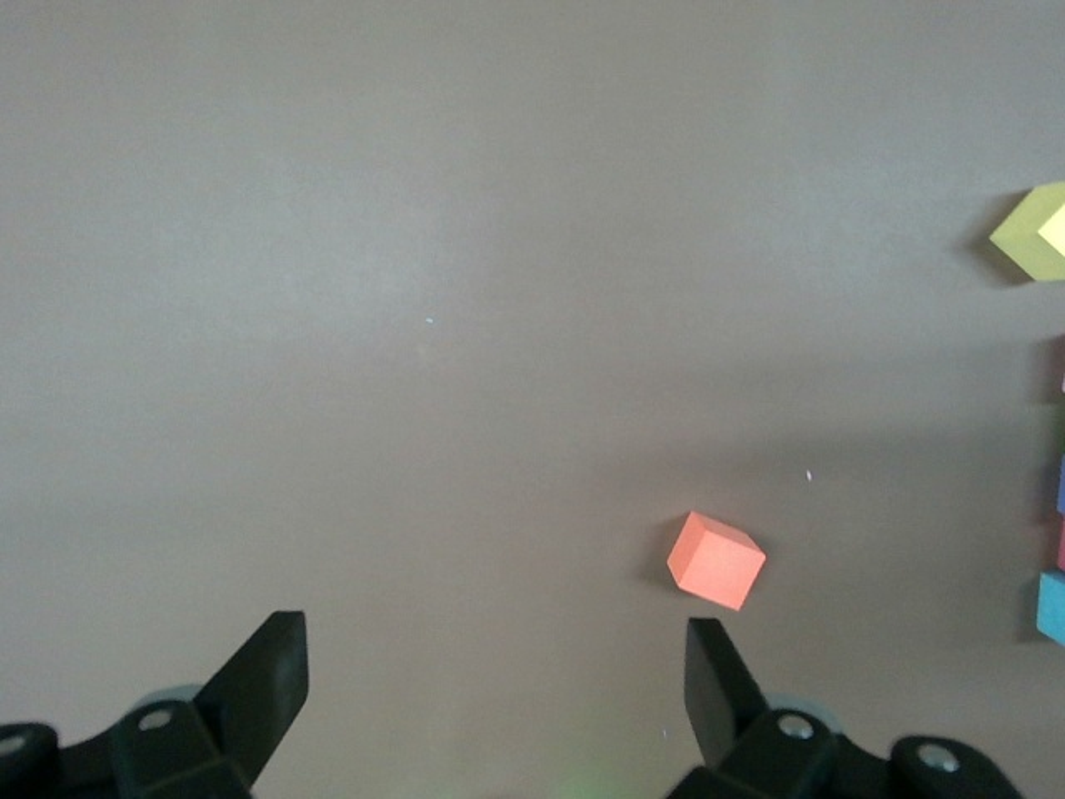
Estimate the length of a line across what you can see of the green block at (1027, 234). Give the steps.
True size ≈ 6.9 cm
Opposite edges: (1027, 195), (1027, 272)
Size in the image = 272 - 195 = 77 px
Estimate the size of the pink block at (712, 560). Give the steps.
True size ≈ 7.5 cm
Opposite edges: (677, 544), (752, 579)
Size in the image = √((752 - 677)² + (579 - 544)²) = 83 px
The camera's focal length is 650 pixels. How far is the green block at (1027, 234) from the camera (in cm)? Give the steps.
Depth = focal length · true size / size in the image = 650 · 6.9 / 77 = 58.2 cm
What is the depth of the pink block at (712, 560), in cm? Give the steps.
Depth = focal length · true size / size in the image = 650 · 7.5 / 83 = 58.7 cm
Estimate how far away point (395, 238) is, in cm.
60.0
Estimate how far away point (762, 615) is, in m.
0.662
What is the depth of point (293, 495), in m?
0.639
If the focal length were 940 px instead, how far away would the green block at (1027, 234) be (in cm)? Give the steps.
Depth = focal length · true size / size in the image = 940 · 6.9 / 77 = 84.2 cm
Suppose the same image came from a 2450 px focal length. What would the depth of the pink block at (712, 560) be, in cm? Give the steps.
Depth = focal length · true size / size in the image = 2450 · 7.5 / 83 = 221.4 cm
